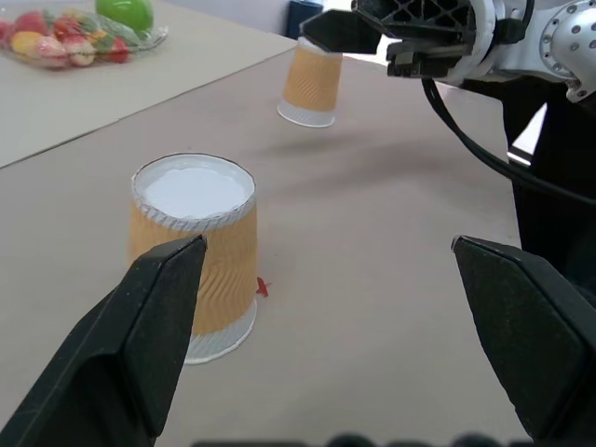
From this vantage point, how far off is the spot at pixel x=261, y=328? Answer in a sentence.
The camera sees the spot at pixel x=261, y=328 at a depth of 21 cm.
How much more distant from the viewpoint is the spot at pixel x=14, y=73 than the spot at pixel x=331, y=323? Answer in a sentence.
In this image, the spot at pixel x=14, y=73 is behind the spot at pixel x=331, y=323 by roughly 17 cm.
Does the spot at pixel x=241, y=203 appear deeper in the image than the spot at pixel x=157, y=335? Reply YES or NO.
YES.
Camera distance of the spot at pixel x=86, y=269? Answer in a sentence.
The depth at the spot at pixel x=86, y=269 is 21 cm.
